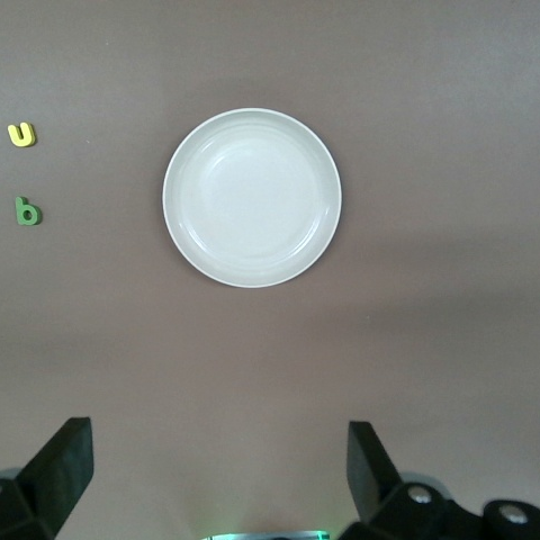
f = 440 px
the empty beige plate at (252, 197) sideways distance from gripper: right: 1.4 cm
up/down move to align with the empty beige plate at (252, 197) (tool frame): up: 10.5 cm
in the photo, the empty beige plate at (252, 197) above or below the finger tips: above
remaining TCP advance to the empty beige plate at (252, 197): 35.4 cm
